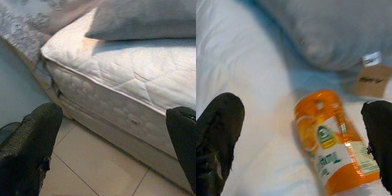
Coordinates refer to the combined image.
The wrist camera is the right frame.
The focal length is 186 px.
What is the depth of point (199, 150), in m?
0.060
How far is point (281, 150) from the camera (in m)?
0.212
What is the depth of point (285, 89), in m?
0.268
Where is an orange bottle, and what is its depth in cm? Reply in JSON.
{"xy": [335, 142], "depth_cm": 17.3}
